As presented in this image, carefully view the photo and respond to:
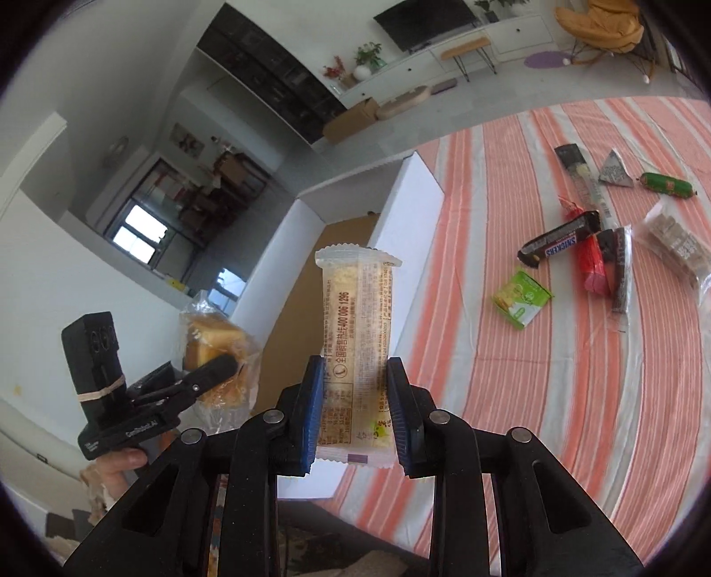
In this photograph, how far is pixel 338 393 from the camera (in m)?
0.12

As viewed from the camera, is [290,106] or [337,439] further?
[290,106]

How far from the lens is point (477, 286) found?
0.31 m

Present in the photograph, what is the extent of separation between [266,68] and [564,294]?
3680mm

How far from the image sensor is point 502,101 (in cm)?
132.1

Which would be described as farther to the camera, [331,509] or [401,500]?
[331,509]

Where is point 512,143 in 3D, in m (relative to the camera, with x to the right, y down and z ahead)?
(0.287, -0.271, 0.375)

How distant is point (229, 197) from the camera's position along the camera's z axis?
12.782 ft

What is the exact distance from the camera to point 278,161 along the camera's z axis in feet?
13.30

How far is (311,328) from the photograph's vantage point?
1.529ft

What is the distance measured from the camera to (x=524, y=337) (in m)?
0.24

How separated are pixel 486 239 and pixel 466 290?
79mm

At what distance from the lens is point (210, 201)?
4066mm

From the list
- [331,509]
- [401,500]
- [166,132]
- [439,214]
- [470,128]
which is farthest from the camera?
[166,132]

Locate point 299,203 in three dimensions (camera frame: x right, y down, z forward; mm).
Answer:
(-118, -204, 591)

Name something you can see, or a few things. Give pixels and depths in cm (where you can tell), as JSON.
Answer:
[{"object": "bench", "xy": [465, 49]}, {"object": "long pale snack bar", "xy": [358, 320], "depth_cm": 11.6}]

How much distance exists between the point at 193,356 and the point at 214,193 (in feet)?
15.37

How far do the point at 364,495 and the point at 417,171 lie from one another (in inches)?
17.23
